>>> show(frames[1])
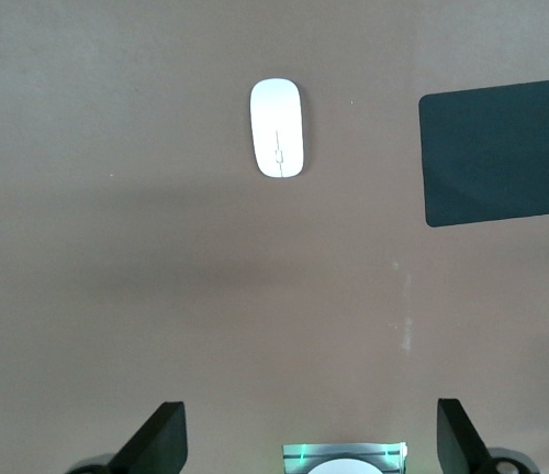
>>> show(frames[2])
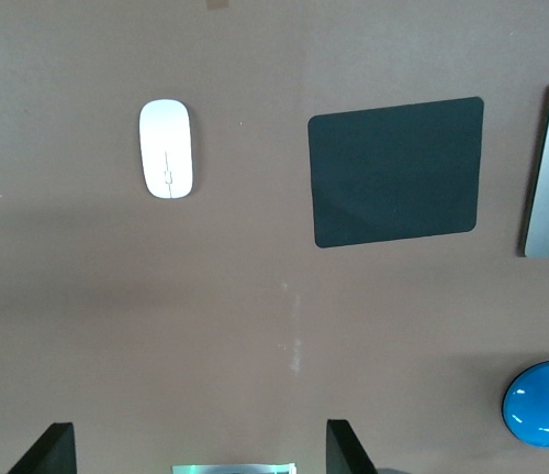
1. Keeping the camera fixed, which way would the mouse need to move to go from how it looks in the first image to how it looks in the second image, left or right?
left
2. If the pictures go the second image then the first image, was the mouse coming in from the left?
yes
